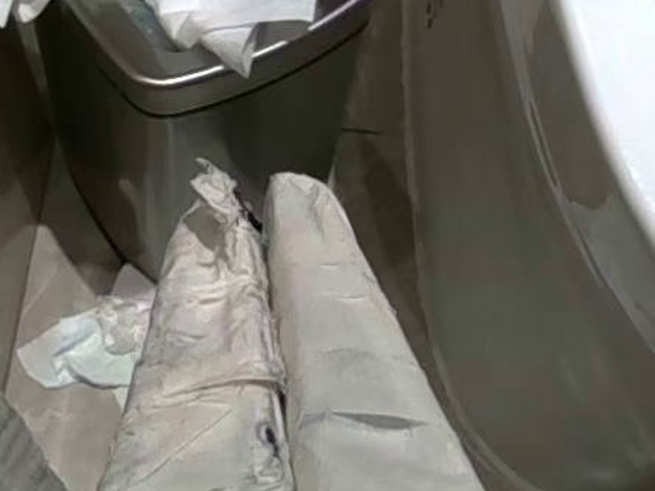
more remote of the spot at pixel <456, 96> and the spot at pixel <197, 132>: the spot at pixel <456, 96>
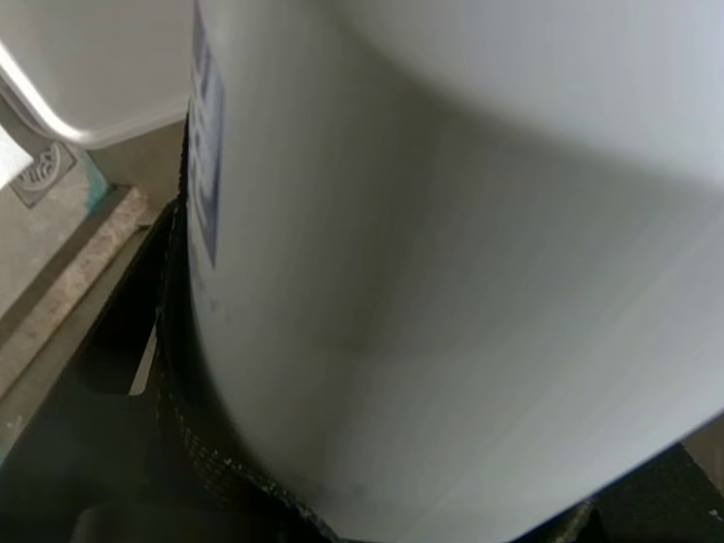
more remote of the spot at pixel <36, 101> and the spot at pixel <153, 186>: the spot at pixel <153, 186>
